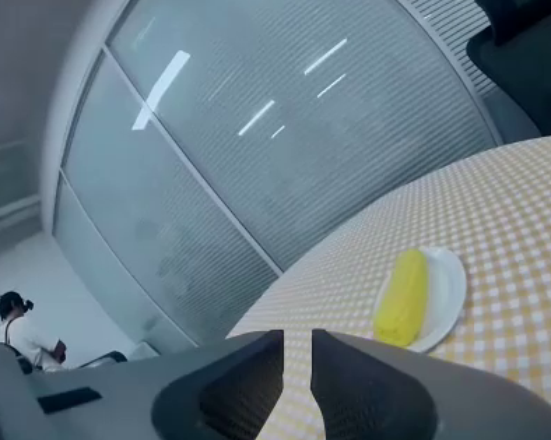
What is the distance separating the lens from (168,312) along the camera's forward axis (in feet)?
4.703

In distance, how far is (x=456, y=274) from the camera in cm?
20.4

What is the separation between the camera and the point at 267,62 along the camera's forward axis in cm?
69.4

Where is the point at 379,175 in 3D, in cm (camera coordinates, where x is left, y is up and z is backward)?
(-37.7, 16.7, -70.9)

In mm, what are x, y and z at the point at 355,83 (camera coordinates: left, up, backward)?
(-268, 479, -631)

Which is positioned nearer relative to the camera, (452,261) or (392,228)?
(452,261)

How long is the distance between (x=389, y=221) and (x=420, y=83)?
0.528 meters

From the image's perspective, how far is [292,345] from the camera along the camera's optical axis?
346mm

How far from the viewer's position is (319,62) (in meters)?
0.643

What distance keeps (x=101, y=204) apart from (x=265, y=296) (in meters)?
1.375

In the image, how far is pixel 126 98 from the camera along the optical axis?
3.066 feet

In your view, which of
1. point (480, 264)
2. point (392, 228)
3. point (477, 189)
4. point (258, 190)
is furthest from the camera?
point (258, 190)

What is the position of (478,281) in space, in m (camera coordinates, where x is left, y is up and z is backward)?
(-0.232, -0.070, -0.173)

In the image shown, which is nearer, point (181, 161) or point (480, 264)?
point (480, 264)

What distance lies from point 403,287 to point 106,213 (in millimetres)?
1700

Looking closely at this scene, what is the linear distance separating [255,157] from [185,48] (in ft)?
1.970

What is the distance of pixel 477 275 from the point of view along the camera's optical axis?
180 mm

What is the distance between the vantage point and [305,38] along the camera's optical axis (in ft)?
2.050

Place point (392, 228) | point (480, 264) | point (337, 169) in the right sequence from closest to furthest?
point (480, 264), point (392, 228), point (337, 169)

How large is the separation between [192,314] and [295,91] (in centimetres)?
143.9

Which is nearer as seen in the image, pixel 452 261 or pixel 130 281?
pixel 452 261

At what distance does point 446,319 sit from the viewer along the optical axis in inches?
6.80

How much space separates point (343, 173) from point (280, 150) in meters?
0.256
